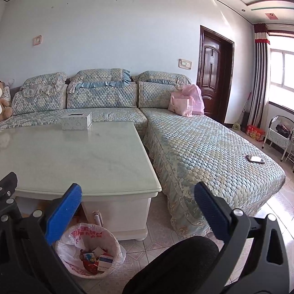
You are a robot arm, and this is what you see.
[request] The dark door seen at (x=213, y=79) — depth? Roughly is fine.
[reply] Estimated at 2515 mm.
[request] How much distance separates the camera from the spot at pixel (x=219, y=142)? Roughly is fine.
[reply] Estimated at 971 mm.
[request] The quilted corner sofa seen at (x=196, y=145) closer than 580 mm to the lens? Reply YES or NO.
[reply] NO
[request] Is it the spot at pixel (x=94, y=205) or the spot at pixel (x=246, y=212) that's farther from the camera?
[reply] The spot at pixel (x=246, y=212), by depth.
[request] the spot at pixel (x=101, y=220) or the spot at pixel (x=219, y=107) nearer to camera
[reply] It looks like the spot at pixel (x=101, y=220) is nearer.
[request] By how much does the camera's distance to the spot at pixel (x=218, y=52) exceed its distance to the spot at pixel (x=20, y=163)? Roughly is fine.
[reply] The spot at pixel (x=218, y=52) sits 1791 mm further back.
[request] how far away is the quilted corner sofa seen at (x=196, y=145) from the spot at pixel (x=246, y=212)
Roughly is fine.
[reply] My estimate is 559 mm.
